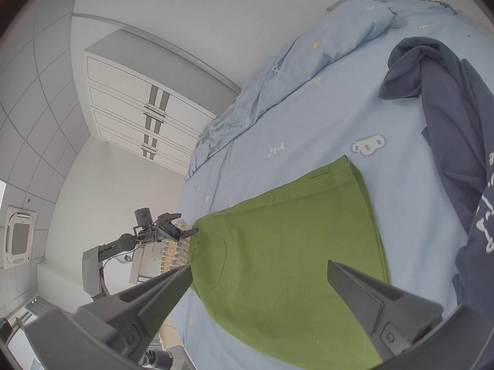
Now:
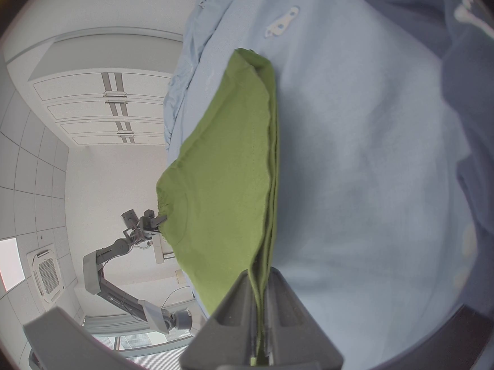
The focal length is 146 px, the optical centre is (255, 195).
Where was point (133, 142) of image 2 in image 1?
[152, 159]
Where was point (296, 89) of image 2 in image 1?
[379, 213]
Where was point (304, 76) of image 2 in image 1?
[386, 206]
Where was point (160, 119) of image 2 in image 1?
[187, 149]
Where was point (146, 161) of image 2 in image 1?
[157, 181]
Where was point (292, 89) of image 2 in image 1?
[376, 211]
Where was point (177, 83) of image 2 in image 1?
[225, 130]
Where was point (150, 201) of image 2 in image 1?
hidden
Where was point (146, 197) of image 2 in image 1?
hidden
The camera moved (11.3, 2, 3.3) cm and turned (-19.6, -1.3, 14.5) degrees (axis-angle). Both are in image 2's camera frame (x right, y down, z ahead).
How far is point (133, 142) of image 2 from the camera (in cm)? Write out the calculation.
In image 1: (152, 159)
Lens distortion: too large to triangulate
Depth by eye ≈ 181.4 cm
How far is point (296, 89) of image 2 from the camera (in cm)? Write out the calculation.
In image 1: (379, 213)
Lens distortion: too large to triangulate
Depth by eye ≈ 9.8 cm
